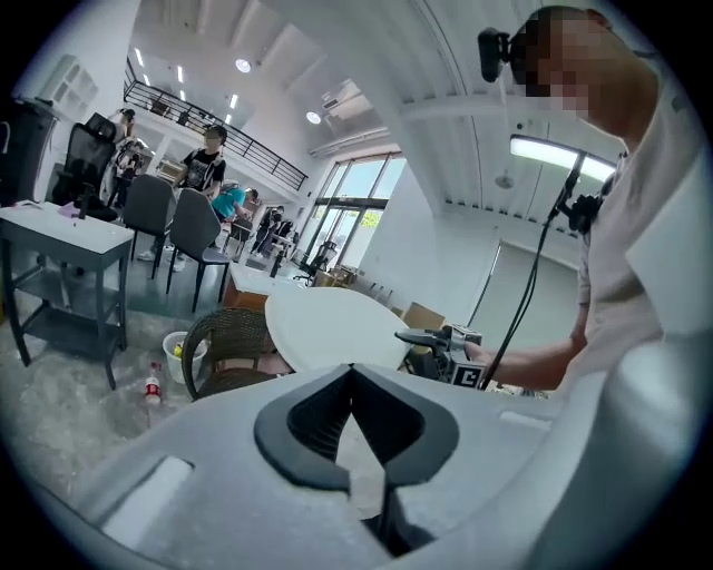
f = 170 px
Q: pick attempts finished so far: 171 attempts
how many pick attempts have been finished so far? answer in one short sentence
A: 171 attempts have been finished so far.
Q: Nearer to camera: point (396, 164), or point (414, 194)?
A: point (414, 194)
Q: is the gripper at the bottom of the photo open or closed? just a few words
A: closed, tips touching
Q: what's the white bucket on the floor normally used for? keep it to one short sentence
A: it's normally used for holding or carrying things, like rubbish or water.
Q: From the viewpoint of this shot, is point (412, 325) under 1 m away?
A: No.
Q: Distance of the chair @ (222, 335) from the lens? Answer in m. Digits only.
A: 0.65
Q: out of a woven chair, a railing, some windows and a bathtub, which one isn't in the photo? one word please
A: bathtub
